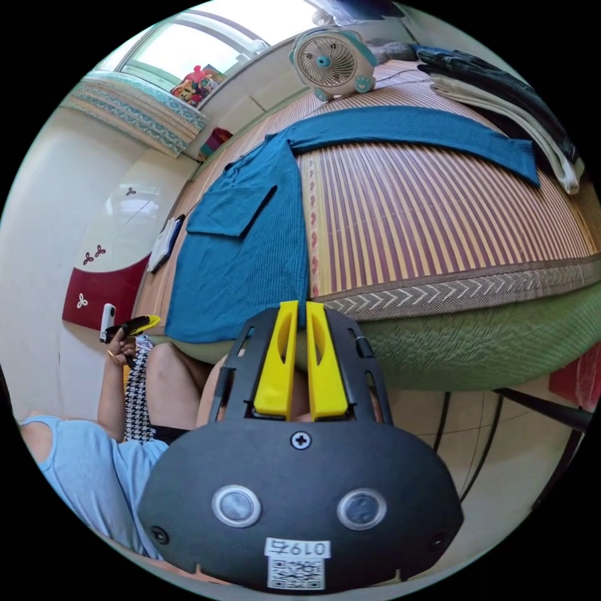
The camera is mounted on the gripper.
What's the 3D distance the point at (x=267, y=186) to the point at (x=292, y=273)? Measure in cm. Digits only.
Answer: 26.6
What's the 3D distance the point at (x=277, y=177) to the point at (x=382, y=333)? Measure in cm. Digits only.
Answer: 39.3
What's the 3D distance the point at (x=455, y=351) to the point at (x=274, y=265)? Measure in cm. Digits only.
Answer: 26.6
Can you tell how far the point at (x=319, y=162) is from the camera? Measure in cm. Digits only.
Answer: 28.5
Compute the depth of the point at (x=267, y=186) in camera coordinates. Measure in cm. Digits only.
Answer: 35.3
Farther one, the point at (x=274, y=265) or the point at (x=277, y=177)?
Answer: point at (x=277, y=177)
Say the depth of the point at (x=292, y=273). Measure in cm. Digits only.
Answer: 24.0
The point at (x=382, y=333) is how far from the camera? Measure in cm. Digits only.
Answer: 17.0
